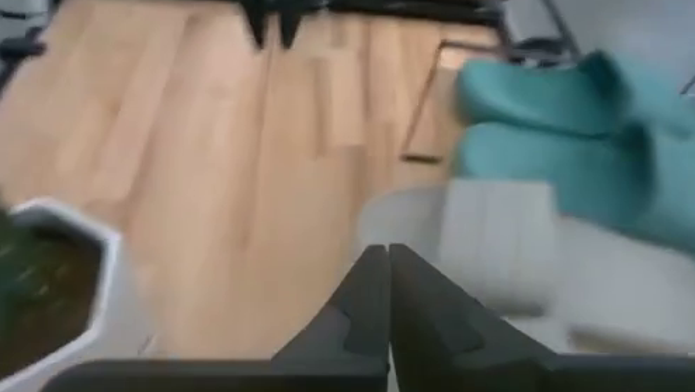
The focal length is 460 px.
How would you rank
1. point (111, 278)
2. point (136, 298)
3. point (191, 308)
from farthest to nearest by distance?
point (191, 308)
point (136, 298)
point (111, 278)

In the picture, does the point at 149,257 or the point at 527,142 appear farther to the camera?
the point at 149,257

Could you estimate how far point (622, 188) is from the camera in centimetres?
37.3

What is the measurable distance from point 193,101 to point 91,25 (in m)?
0.237

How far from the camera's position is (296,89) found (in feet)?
2.149

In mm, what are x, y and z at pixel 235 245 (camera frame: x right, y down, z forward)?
(-121, 53, 493)

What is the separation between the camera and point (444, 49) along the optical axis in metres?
0.758

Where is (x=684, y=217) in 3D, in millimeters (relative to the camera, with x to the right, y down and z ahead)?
(247, 15, 330)

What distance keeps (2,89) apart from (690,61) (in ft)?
10.570

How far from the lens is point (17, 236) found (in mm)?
270

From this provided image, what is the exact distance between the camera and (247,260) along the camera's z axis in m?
0.484

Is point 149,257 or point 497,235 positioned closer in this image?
point 497,235

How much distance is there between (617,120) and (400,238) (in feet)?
0.794

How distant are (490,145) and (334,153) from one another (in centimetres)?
24.9

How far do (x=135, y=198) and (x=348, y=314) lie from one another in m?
0.503

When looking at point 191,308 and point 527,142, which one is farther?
point 191,308

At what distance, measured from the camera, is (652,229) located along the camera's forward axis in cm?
34.0

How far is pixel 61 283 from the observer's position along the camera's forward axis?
32.2cm

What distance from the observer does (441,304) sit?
0.075m

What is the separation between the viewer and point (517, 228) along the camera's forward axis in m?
0.296

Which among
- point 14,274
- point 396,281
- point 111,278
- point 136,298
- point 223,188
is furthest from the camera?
point 223,188

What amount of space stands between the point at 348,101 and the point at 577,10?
2.769 m

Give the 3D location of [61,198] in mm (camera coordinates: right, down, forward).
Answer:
(-317, 3, 500)
